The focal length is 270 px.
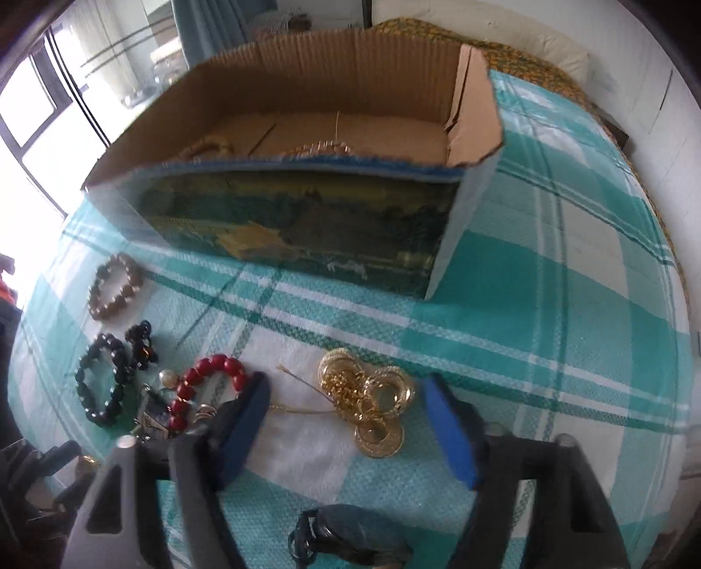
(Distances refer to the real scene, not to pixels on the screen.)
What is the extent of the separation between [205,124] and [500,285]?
1.128 feet

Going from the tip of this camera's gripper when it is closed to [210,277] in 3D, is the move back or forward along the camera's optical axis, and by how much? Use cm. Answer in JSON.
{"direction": "forward", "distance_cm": 3.2}

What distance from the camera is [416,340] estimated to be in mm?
132

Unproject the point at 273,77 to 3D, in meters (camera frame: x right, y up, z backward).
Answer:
(-0.074, 0.231, -0.196)

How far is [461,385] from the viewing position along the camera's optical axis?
0.120m

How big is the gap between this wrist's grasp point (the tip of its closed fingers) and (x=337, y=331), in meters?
0.024

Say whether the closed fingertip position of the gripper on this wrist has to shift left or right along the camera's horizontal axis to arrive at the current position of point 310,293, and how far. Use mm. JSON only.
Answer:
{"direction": "left", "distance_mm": 20}

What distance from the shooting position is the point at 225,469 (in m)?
0.065

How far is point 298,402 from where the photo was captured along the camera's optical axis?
0.125 meters

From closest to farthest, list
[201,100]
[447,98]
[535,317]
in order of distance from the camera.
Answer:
[535,317]
[447,98]
[201,100]

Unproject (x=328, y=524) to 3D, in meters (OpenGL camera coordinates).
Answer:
(-0.006, -0.083, -0.075)

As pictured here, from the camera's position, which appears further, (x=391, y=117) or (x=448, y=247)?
(x=391, y=117)

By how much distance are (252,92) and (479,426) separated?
1.117 feet

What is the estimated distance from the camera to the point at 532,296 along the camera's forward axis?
13.4 centimetres

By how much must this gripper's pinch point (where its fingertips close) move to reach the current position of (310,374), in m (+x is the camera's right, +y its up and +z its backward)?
(-0.019, 0.001, -0.002)

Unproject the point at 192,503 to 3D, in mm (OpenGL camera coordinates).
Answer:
(-37, -49, -44)

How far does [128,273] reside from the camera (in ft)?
0.535

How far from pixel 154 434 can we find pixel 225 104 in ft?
1.107

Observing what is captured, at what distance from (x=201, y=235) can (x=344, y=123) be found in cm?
17.4

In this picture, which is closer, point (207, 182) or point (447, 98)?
point (207, 182)

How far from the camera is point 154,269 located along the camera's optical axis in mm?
171

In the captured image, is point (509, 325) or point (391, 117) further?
point (391, 117)

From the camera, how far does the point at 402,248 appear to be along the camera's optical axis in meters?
0.104

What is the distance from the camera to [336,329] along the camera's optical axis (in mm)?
139

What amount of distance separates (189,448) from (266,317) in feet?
0.299

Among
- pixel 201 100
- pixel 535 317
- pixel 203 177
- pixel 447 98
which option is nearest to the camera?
pixel 203 177
